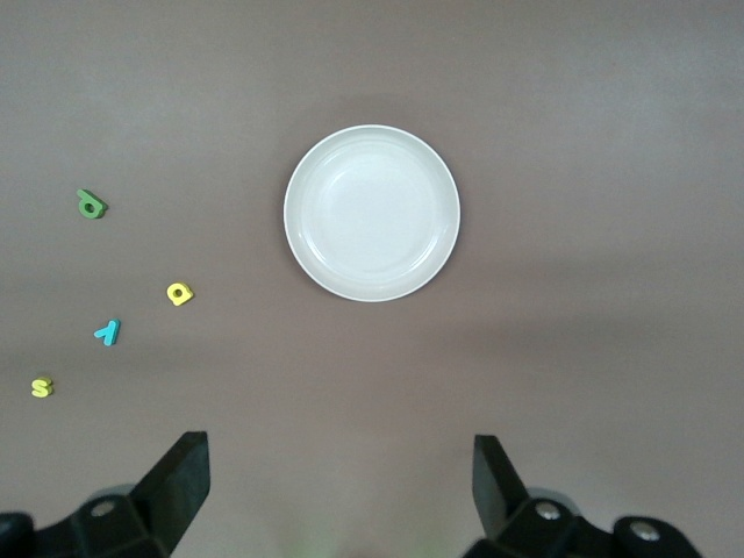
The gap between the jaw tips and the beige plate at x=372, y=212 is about 38.8 cm.
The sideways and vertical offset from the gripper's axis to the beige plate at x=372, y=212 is 1.2 cm right and 9.7 cm up.
